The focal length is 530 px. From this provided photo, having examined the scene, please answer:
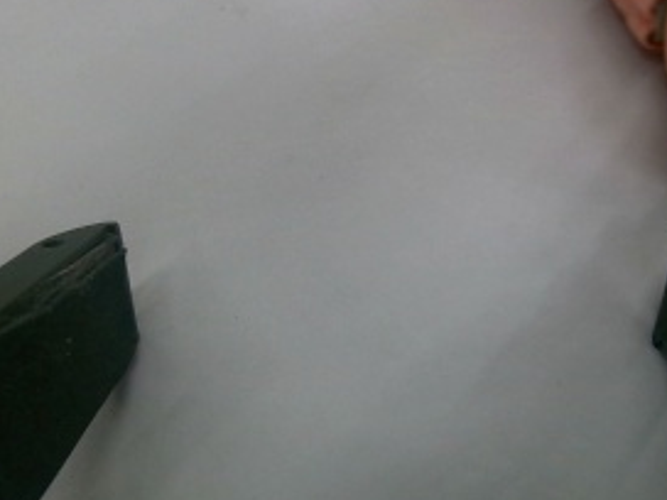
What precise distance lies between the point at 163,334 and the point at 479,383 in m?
0.058

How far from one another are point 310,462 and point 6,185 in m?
0.078

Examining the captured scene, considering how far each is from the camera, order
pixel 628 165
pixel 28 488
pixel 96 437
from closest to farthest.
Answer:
pixel 28 488 → pixel 96 437 → pixel 628 165

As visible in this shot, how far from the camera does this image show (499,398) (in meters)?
0.092

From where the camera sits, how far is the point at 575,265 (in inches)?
4.03

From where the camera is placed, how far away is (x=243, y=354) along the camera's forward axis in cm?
9.7

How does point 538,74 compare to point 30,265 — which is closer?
point 30,265

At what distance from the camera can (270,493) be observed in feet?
0.285

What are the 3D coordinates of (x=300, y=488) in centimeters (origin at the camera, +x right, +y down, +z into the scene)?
(-0.5, 3.9, 8.7)

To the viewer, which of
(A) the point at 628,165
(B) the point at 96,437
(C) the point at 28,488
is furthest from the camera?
(A) the point at 628,165

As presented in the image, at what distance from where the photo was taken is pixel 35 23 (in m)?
0.129

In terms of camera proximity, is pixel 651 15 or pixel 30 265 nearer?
pixel 30 265

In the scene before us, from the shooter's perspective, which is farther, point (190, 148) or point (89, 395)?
point (190, 148)

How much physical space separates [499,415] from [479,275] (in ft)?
0.086

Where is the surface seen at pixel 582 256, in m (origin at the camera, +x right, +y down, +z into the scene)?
(0.050, 0.001, 0.103)

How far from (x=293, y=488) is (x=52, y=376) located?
42 millimetres

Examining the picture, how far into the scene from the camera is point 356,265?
10.3 centimetres

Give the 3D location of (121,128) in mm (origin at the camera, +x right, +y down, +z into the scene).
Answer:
(-45, -26, 116)

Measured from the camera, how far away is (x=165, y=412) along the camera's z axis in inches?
3.64

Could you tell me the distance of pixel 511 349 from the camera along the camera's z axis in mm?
96

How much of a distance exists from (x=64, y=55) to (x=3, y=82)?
1.4 centimetres

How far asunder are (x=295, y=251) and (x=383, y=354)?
0.086 feet

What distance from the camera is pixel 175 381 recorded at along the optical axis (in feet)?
0.311
